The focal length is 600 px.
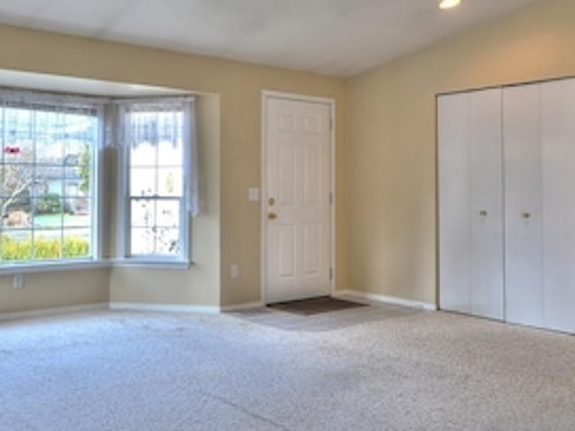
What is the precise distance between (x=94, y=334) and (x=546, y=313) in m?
3.61

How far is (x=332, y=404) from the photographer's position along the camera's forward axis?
11.0ft

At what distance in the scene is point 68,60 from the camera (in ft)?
14.7

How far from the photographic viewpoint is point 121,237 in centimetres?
547

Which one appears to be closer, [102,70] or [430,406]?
[430,406]

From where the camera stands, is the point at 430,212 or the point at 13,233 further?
the point at 430,212

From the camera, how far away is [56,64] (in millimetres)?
4398

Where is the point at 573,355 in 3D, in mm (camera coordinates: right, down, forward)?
(1893, 942, 4582)

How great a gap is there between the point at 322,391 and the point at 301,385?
14 centimetres

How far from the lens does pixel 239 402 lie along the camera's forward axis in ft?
10.8

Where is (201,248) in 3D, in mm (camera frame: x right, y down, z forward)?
(-821, 294, 5507)

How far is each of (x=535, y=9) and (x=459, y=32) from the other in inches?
24.4

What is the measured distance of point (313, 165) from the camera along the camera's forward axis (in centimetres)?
634

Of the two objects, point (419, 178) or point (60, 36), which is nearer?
point (60, 36)

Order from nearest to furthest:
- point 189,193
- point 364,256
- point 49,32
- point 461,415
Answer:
point 461,415 < point 49,32 < point 189,193 < point 364,256

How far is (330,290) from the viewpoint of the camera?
257 inches

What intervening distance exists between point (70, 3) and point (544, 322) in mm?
4441

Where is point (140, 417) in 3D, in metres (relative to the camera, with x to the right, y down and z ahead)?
(-0.75, 1.01, 2.98)

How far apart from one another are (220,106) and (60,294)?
2.26 metres

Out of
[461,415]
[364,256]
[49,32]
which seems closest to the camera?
[461,415]

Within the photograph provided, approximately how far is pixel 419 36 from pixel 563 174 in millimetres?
1657

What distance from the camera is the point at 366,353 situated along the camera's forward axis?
14.4 ft

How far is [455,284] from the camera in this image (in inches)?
231
